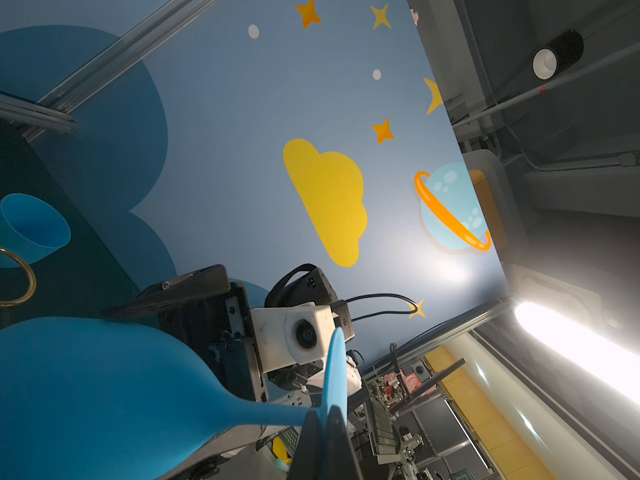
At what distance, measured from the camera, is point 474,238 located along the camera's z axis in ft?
2.576

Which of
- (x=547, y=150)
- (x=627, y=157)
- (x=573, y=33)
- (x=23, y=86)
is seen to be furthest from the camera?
(x=547, y=150)

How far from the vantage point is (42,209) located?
1.398 ft

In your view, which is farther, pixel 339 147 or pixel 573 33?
pixel 573 33

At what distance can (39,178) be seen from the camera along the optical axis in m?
0.635

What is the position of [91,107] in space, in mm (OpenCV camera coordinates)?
(-554, -296, 689)

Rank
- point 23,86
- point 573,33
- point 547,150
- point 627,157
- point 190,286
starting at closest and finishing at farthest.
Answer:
point 190,286, point 23,86, point 573,33, point 627,157, point 547,150

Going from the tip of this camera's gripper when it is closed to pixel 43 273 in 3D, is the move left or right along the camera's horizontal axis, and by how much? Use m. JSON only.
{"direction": "left", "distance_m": 0.543}

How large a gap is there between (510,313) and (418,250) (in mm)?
338

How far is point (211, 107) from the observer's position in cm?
69.9

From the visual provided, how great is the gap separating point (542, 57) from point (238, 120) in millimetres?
1792

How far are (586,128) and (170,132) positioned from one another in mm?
3156

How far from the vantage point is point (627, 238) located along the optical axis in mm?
2165

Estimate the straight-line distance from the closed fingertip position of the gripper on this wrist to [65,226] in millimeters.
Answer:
537

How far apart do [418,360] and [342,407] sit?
814 mm

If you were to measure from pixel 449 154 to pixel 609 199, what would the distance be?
2.014 meters

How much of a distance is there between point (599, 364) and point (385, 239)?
1.649 ft

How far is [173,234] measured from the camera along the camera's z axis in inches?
29.59

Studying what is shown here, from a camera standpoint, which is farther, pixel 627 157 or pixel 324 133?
pixel 627 157

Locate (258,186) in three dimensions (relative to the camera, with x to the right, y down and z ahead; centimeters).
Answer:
(-16.6, -12.8, 73.7)

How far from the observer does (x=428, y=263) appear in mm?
793

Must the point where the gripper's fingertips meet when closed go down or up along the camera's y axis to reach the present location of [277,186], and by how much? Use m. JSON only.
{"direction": "up", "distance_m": 0.188}

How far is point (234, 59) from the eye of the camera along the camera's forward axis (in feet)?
2.238

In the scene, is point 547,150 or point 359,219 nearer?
point 359,219

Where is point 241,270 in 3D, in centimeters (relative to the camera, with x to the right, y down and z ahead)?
(-22.8, 8.7, 77.7)

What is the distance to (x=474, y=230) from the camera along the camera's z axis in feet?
2.560

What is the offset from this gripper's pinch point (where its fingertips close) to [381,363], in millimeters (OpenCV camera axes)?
(195, 309, 741)
